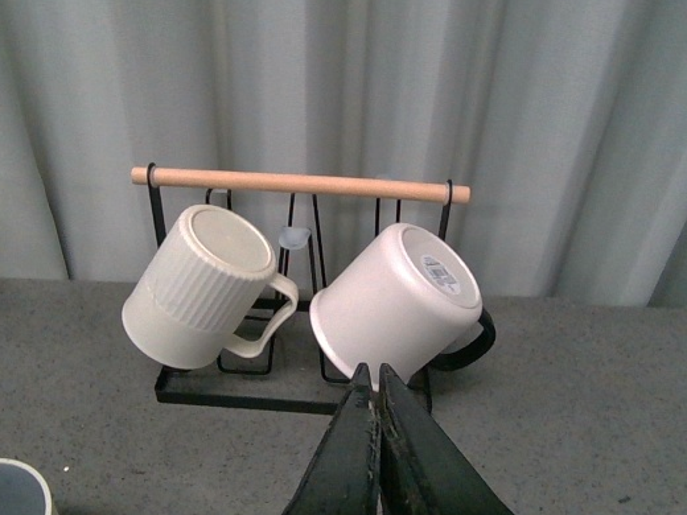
From the image, the width of the small white cup at pixel (406, 297) is estimated at 84 millimetres.
At its longest, the small white cup at pixel (406, 297) measures roughly 117 millimetres.
The scene depth at the small white cup at pixel (406, 297) is 329 millimetres.
